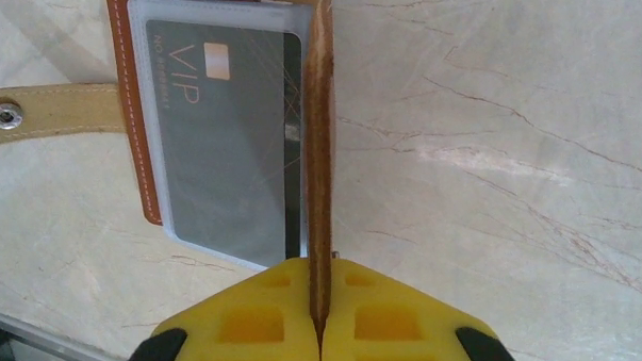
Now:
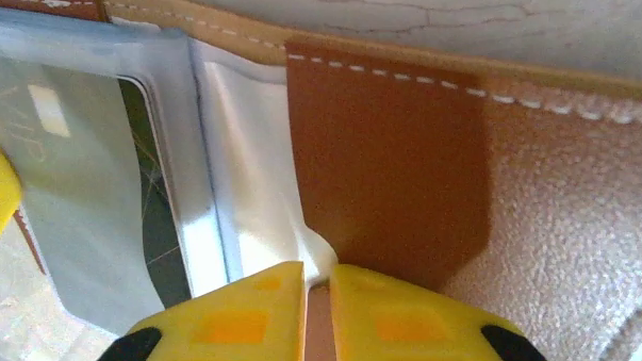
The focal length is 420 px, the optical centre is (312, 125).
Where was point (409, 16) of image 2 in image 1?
out of view
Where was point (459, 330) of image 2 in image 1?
on the gripper
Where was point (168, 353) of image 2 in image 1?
on the gripper
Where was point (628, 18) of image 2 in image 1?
out of view
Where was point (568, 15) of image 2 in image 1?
out of view
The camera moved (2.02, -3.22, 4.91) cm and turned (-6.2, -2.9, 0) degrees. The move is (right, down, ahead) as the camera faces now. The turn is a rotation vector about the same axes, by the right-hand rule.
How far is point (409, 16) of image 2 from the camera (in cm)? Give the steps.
In image 1: out of view, so can't triangulate
Estimated depth: about 6.2 cm
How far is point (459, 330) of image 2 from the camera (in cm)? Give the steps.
In image 1: it moves with the camera, so can't triangulate
Estimated depth: about 6.1 cm
